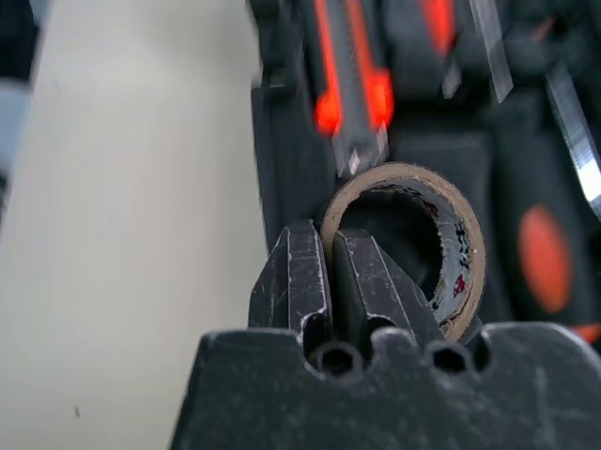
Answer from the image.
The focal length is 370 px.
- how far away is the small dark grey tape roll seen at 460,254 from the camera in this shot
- Approx. 4.5 inches.
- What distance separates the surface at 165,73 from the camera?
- Approx. 6.6 inches.
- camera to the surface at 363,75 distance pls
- Approx. 5.2 inches.
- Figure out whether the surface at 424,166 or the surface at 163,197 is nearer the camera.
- The surface at 424,166.
